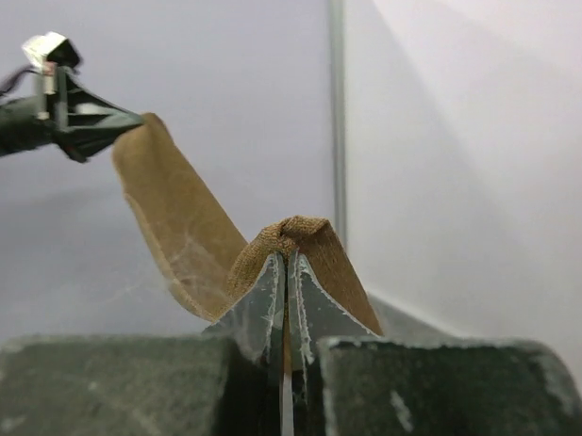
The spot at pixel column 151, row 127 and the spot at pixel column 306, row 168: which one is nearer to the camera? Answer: the spot at pixel column 151, row 127
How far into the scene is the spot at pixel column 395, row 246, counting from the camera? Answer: ~41.9in
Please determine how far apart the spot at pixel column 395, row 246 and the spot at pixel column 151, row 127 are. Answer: ~30.1in
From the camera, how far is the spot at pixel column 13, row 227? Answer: ~29.9in
